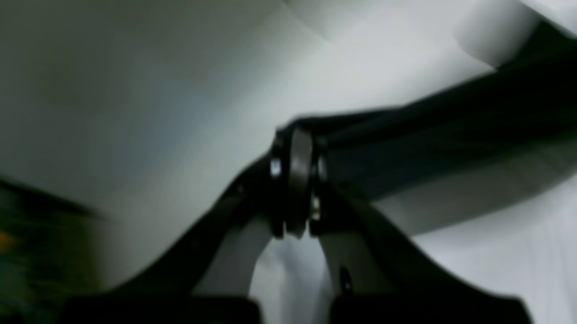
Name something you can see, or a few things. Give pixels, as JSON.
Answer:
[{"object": "t-shirt", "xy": [451, 125]}]

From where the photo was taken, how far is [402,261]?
0.053 metres
